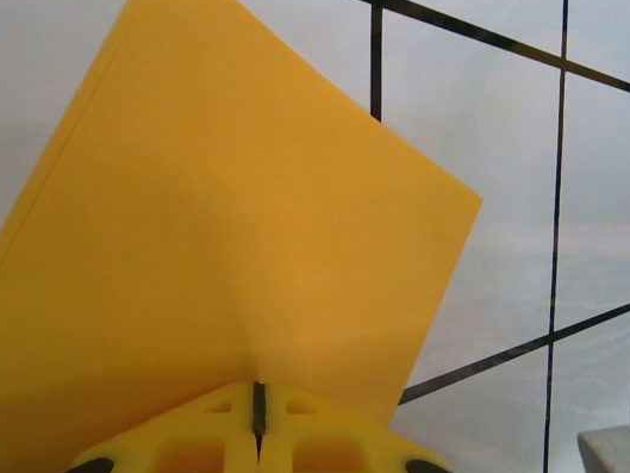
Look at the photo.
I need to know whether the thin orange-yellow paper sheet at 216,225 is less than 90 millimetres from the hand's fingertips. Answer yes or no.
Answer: yes
